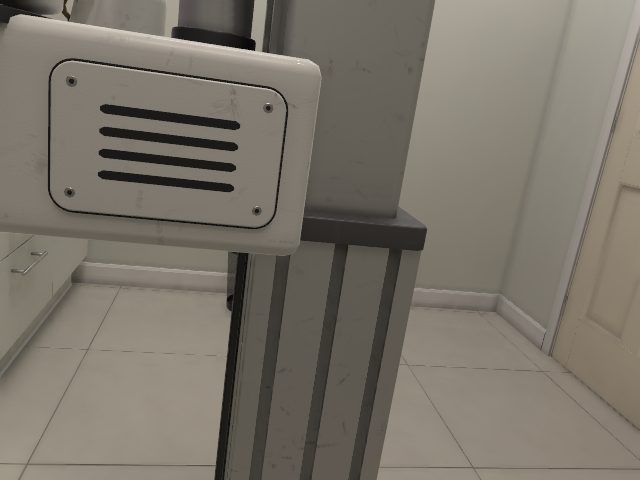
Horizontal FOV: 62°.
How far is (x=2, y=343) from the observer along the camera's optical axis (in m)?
1.484

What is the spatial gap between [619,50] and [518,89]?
48.2 cm

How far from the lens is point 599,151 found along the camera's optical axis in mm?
2191

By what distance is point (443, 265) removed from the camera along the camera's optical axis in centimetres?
275.3

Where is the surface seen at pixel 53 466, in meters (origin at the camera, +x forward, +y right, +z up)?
(1.332, -0.666, -0.566)

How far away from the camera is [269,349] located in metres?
0.346

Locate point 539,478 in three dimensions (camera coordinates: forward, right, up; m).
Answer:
(1.557, 0.641, -0.697)

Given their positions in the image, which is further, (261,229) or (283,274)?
(283,274)

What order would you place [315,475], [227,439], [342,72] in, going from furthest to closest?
[227,439] → [315,475] → [342,72]

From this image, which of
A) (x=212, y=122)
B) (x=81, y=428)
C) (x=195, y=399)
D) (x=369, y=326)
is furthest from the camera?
(x=195, y=399)

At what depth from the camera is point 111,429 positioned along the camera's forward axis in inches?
58.92

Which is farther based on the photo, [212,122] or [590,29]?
[590,29]

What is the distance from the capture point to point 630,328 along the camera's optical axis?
1968mm

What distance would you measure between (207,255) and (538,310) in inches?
62.58

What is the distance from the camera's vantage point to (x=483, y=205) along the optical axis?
269.6cm

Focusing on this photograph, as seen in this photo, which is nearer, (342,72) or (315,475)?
(342,72)

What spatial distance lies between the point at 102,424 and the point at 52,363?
399 millimetres

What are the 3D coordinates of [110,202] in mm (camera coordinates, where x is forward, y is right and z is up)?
(201, -79, 14)

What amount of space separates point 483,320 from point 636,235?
3.018 feet

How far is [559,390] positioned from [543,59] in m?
1.520

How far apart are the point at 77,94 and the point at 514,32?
8.711 feet

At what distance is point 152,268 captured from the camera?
2.499 m

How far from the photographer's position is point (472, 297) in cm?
281.8
